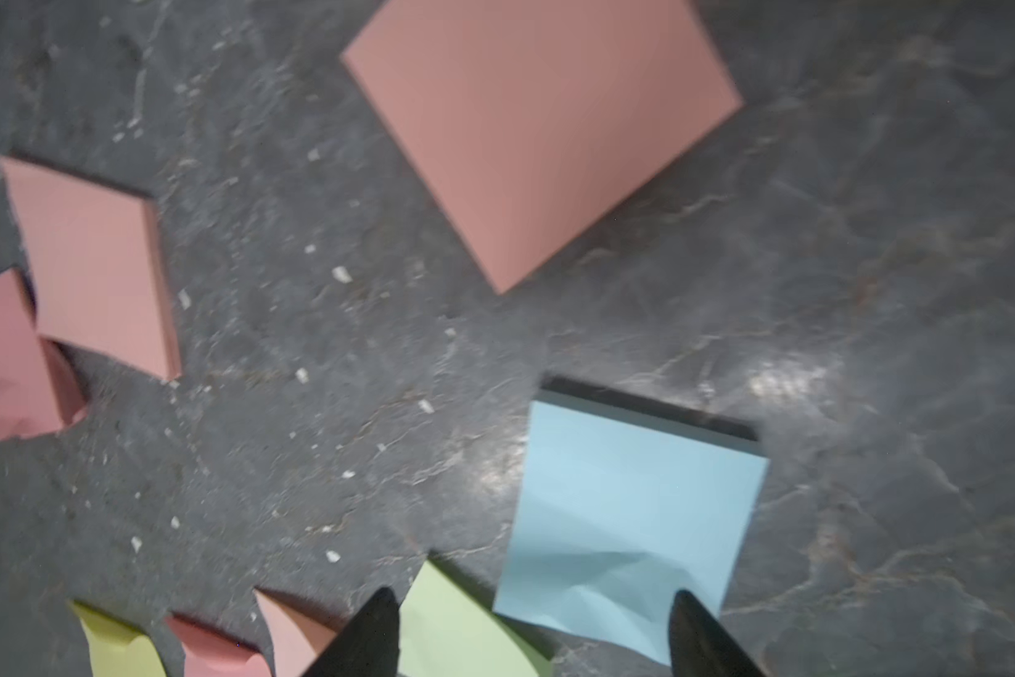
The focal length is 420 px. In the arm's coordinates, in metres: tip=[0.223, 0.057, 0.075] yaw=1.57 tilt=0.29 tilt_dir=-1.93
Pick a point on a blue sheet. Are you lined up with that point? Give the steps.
Blue sheet: at (641, 489)
Spot straight below the gripper: (588, 460)
Error right in the image ~ 0.020 m
Error up in the image ~ -0.008 m
Image right, in the arm's axes = (cos(yaw), sin(yaw)) = (cos(1.57), sin(1.57)) = (0.001, 1.000)
Image up, in the arm's axes = (-sin(yaw), cos(yaw)) = (-1.000, 0.001)
Move = error right * image right + error up * image up = 0.020 * (0.001, 1.000) + (-0.008) * (-1.000, 0.001) = (0.008, 0.020) m
Target = tip + move = (0.223, 0.057) + (0.008, 0.020) = (0.231, 0.077) m
Length of the move = sqrt(0.008**2 + 0.020**2) = 0.022 m
Lined up (within 0.02 m)? 0.022 >= 0.02, so no
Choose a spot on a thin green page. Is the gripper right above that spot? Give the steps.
Thin green page: at (464, 654)
Spot straight below the gripper: (588, 460)
Error right in the image ~ -0.060 m
Error up in the image ~ -0.125 m
Image right, in the arm's axes = (cos(yaw), sin(yaw)) = (cos(1.57), sin(1.57)) = (0.001, 1.000)
Image up, in the arm's axes = (-sin(yaw), cos(yaw)) = (-1.000, 0.001)
Move = error right * image right + error up * image up = -0.060 * (0.001, 1.000) + (-0.125) * (-1.000, 0.001) = (0.125, -0.060) m
Target = tip + move = (0.223, 0.057) + (0.125, -0.060) = (0.348, -0.003) m
Length of the move = sqrt(0.125**2 + (-0.060)**2) = 0.139 m
Lined up (within 0.02 m)? 0.139 >= 0.02, so no
